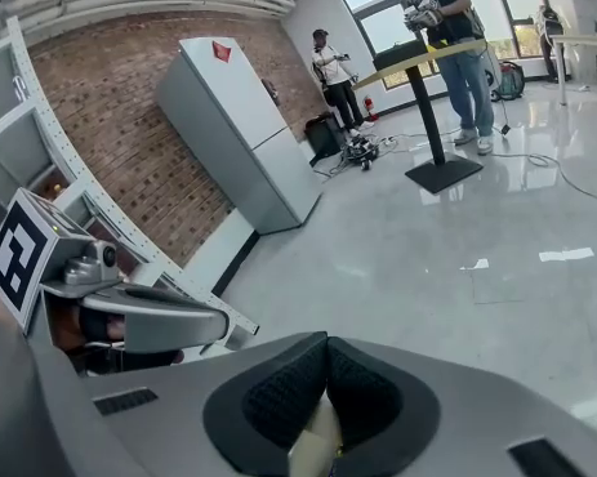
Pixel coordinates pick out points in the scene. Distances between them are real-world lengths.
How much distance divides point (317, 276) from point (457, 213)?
0.789 meters

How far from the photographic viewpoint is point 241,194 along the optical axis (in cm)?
149.2

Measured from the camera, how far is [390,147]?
1.744 meters

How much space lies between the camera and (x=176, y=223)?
1328 mm

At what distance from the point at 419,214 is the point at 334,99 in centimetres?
271.7

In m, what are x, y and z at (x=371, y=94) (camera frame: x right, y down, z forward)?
(1.204, -2.546, 2.800)

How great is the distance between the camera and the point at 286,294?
1.065m

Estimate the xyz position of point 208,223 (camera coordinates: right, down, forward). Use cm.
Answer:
(-72.1, -11.8, 151.7)

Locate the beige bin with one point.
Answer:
[307, 473]

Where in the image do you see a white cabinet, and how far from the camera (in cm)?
(243, 132), 110.5 cm

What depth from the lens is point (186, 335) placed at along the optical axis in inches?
5.04

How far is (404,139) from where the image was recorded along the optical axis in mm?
1707

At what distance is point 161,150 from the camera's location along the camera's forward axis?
1.256 metres

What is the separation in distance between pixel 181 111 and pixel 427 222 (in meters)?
1.676

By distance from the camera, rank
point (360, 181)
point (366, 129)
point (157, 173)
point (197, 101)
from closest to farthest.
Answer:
point (197, 101) < point (157, 173) < point (360, 181) < point (366, 129)

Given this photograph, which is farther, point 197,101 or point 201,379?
point 197,101

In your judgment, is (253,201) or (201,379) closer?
(201,379)

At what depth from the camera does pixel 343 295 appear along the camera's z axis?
0.840 meters

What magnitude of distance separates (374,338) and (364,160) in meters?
1.582
